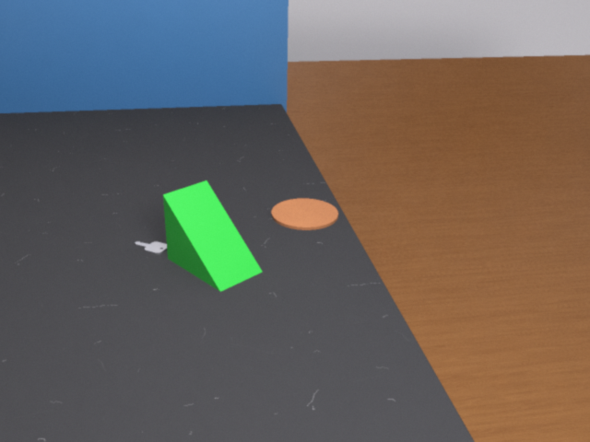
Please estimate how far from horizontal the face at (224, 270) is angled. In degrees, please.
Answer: 40°
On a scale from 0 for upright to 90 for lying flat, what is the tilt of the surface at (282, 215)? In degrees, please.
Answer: 90°
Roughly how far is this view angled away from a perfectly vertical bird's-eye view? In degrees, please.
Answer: 64°
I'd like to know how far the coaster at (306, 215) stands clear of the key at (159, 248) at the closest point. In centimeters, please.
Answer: 14.7 centimetres
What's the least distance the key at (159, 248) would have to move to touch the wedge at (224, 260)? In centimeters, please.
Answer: 1.4 centimetres
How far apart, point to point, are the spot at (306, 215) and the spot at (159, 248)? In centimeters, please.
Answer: 20.1 centimetres
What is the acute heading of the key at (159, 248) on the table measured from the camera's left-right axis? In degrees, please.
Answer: 24°
